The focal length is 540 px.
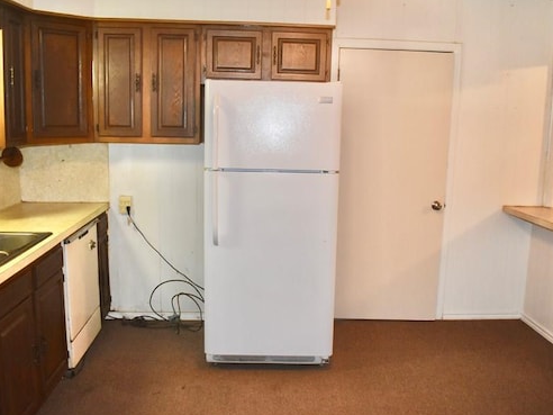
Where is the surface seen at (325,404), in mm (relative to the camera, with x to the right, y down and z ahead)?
(259, 1042, 2853)

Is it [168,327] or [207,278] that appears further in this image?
[168,327]

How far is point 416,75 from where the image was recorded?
385 cm

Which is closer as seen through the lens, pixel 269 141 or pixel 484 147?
pixel 269 141

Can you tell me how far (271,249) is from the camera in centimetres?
312

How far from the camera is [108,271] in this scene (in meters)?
3.97

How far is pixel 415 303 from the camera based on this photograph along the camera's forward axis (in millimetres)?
4066

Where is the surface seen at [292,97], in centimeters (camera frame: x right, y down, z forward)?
(9, -61, 302)

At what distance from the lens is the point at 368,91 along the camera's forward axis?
12.6 feet

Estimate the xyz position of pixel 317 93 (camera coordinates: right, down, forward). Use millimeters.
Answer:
(228, -628, 3022)

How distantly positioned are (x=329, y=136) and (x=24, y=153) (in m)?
2.15

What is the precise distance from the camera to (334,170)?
3066 millimetres

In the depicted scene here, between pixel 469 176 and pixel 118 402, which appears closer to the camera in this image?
pixel 118 402

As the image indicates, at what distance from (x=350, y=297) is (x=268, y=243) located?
3.92ft

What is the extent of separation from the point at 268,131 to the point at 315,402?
1.49 m

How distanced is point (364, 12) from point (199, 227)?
1.90 metres

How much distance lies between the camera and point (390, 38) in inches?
150

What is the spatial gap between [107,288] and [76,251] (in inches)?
34.0

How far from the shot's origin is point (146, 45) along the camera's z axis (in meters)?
3.47

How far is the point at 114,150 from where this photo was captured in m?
3.87

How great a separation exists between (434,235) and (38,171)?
286 centimetres
